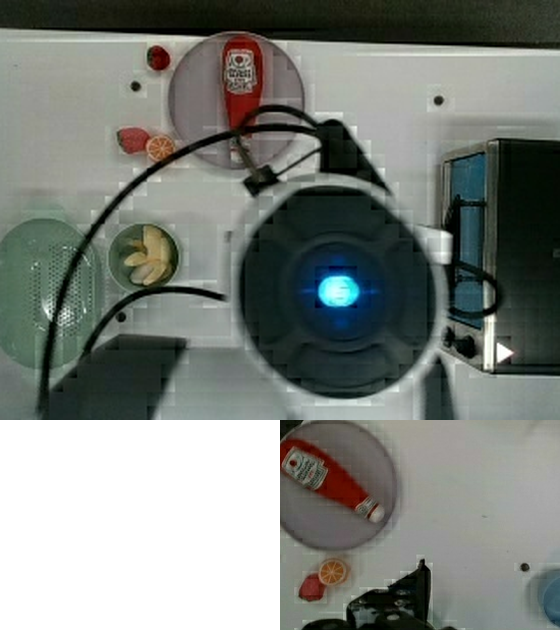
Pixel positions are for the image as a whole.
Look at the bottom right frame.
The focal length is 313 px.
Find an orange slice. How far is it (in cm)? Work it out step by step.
Pixel: (333, 571)
Edge pixels: (332, 560), (332, 584)
Apparent size = 584 - 560 = 24 px
Physical size: about 4.2 cm
Distance from the camera = focal length * physical size / apparent size = 313 * 4.2 / 24 = 54.8 cm
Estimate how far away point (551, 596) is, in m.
0.590
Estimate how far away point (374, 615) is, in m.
0.103
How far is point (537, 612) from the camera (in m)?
0.603
